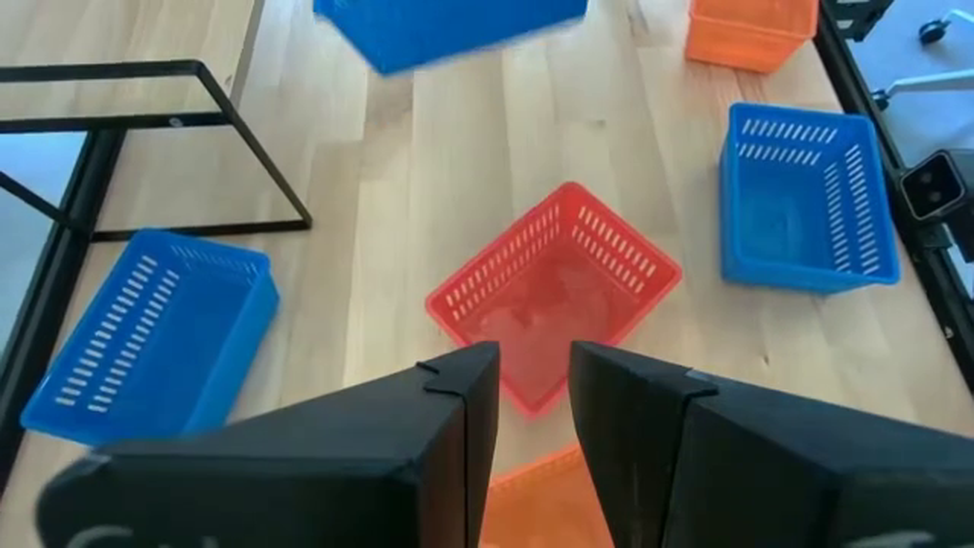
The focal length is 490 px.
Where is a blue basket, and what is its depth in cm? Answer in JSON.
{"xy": [146, 373], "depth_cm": 38.4}
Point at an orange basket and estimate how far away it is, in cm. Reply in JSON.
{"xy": [749, 32], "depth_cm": 47.0}
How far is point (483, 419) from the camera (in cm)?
6.8
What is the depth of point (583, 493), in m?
0.341
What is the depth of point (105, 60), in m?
0.323
